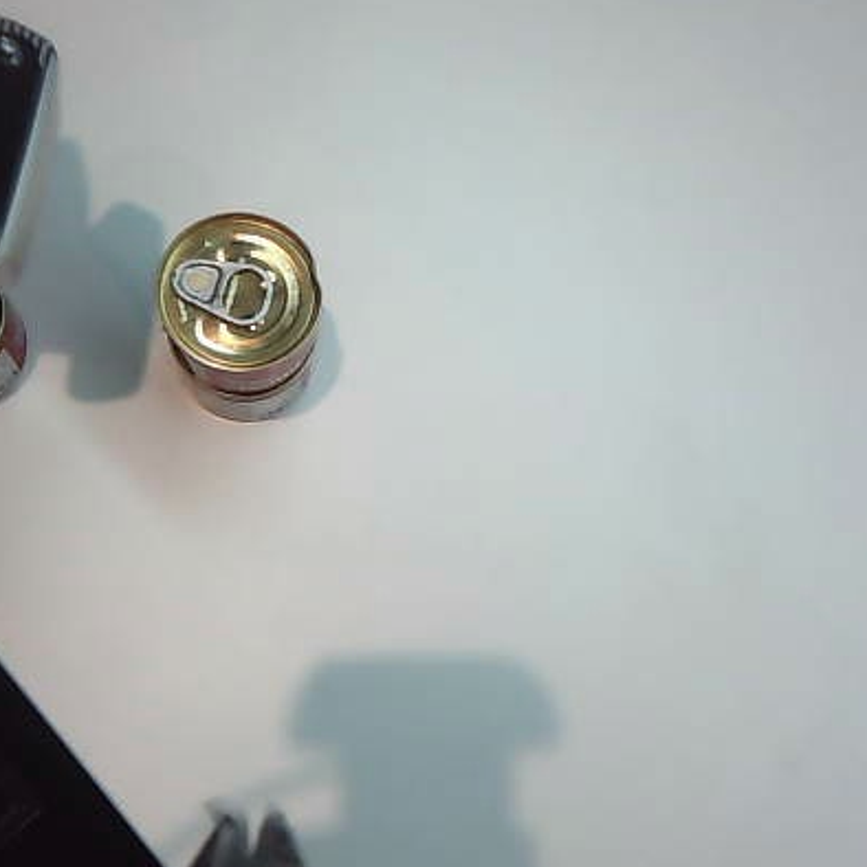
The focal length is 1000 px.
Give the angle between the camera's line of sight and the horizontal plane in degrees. 74°
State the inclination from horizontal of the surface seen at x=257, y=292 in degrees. 13°
